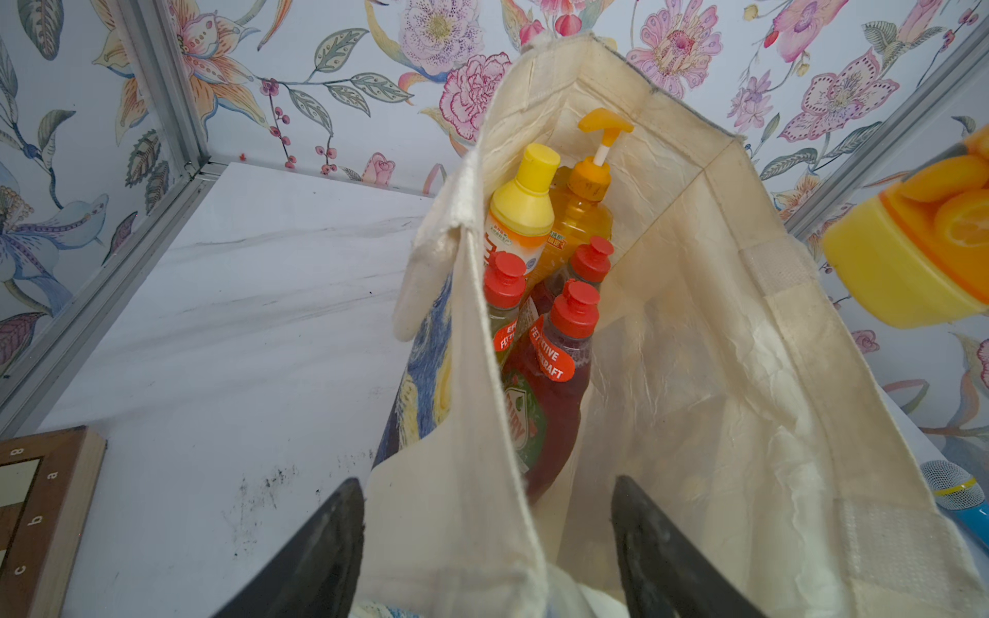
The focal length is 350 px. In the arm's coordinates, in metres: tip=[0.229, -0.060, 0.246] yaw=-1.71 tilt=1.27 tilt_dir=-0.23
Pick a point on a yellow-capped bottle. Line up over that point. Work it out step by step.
Yellow-capped bottle: pixel (519, 213)
Spot straight below the gripper: (403, 607)
Offset right in the image ≈ 0.034 m
Offset up in the image ≈ 0.201 m
Image right, in the arm's axes = (cos(yaw), sin(yaw)) = (cos(-1.71), sin(-1.71)) = (-0.139, -0.990)
Image up, in the arm's axes = (-sin(yaw), cos(yaw)) = (0.990, -0.139)
Move = offset right · image right + offset up · image up = 0.034 · (-0.139, -0.990) + 0.201 · (0.990, -0.139) = (0.194, -0.062) m
Goal = tip + move = (0.229, -0.060) + (0.194, -0.062) = (0.423, -0.122) m
Length of the move = √(0.194² + (-0.062)²) = 0.204 m
Lined up to begin with (within 0.02 m)? 0.204 ≥ 0.02, so no
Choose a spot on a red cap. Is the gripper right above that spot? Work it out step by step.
Red cap: pixel (575, 316)
Spot straight below the gripper: (403, 607)
Offset right in the image ≈ 0.065 m
Offset up in the image ≈ 0.112 m
Image right, in the arm's axes = (cos(yaw), sin(yaw)) = (cos(-1.71), sin(-1.71)) = (-0.139, -0.990)
Image up, in the arm's axes = (-sin(yaw), cos(yaw)) = (0.990, -0.139)
Move = offset right · image right + offset up · image up = 0.065 · (-0.139, -0.990) + 0.112 · (0.990, -0.139) = (0.102, -0.080) m
Goal = tip + move = (0.229, -0.060) + (0.102, -0.080) = (0.331, -0.140) m
Length of the move = √(0.102² + (-0.080)²) = 0.130 m
Lined up (within 0.02 m)? 0.130 ≥ 0.02, so no
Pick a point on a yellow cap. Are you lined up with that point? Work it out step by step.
Yellow cap: pixel (541, 159)
Spot straight below the gripper: (403, 607)
Offset right in the image ≈ 0.037 m
Offset up in the image ≈ 0.209 m
Image right, in the arm's axes = (cos(yaw), sin(yaw)) = (cos(-1.71), sin(-1.71)) = (-0.139, -0.990)
Image up, in the arm's axes = (-sin(yaw), cos(yaw)) = (0.990, -0.139)
Move = offset right · image right + offset up · image up = 0.037 · (-0.139, -0.990) + 0.209 · (0.990, -0.139) = (0.202, -0.066) m
Goal = tip + move = (0.229, -0.060) + (0.202, -0.066) = (0.431, -0.126) m
Length of the move = √(0.202² + (-0.066)²) = 0.213 m
Lined up (within 0.02 m)? 0.213 ≥ 0.02, so no
